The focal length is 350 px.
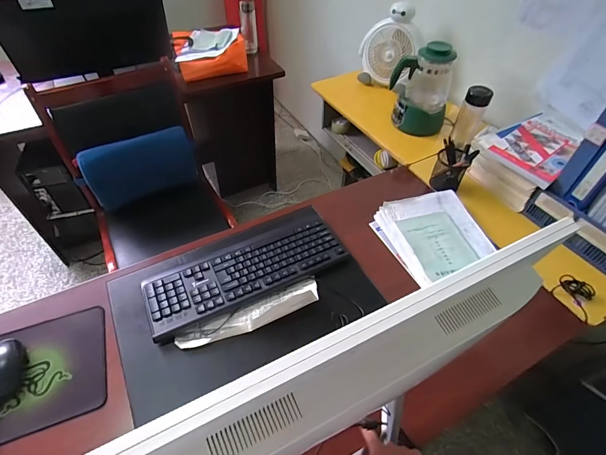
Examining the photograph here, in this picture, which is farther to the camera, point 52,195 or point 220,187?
point 220,187

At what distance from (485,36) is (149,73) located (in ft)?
3.83

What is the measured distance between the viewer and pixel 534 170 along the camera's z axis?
33.81 inches

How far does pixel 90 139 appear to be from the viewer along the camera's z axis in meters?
1.20

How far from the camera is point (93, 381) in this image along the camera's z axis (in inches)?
24.78

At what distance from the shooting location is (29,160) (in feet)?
4.50

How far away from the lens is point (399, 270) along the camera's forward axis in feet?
2.64

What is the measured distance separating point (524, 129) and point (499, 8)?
0.44 meters

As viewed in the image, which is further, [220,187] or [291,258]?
[220,187]

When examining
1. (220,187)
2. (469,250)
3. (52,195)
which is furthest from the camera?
(220,187)

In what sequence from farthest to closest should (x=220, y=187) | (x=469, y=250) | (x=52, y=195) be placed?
(x=220, y=187), (x=52, y=195), (x=469, y=250)

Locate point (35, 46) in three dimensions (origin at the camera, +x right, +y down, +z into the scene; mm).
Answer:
(-880, -594, 1138)

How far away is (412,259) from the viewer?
2.632ft

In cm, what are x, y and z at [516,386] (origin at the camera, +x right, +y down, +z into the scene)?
(83.7, 62.2, 135.4)

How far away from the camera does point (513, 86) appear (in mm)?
1137

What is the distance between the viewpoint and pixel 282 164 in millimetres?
2288

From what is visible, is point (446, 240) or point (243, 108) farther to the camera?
point (243, 108)

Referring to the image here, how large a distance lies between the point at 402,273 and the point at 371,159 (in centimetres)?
68.8

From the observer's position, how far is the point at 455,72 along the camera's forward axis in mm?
1351

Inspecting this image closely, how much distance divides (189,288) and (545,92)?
1.14 m

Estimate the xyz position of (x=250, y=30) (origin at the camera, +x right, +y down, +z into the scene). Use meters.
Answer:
(-0.233, -0.878, 1.541)

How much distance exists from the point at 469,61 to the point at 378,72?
32.7 cm

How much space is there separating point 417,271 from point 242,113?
124.2 cm
